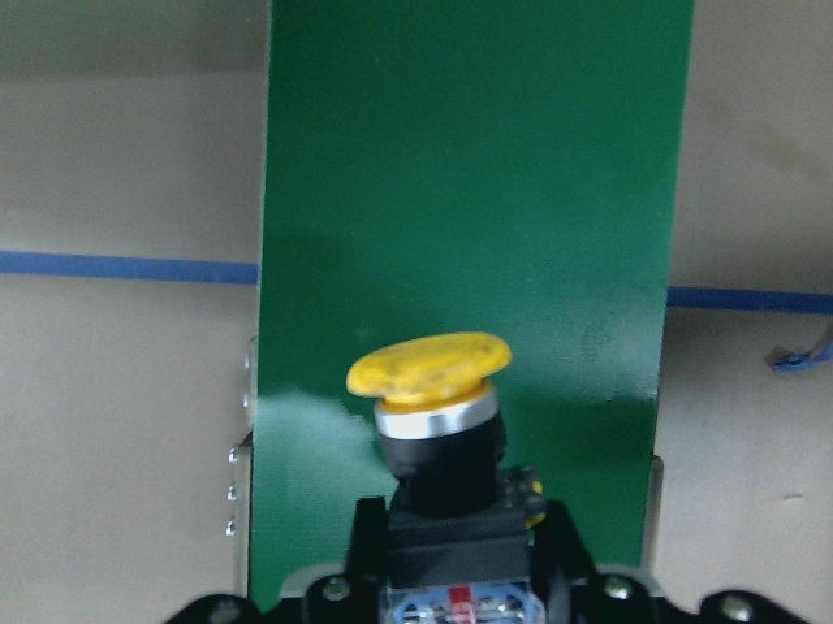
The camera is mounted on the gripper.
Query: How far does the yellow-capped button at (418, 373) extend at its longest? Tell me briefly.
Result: The real-world length of the yellow-capped button at (418, 373) comes to approximately 0.043 m.
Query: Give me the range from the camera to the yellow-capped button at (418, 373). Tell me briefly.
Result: The estimated depth of the yellow-capped button at (418, 373) from the camera is 0.144 m.
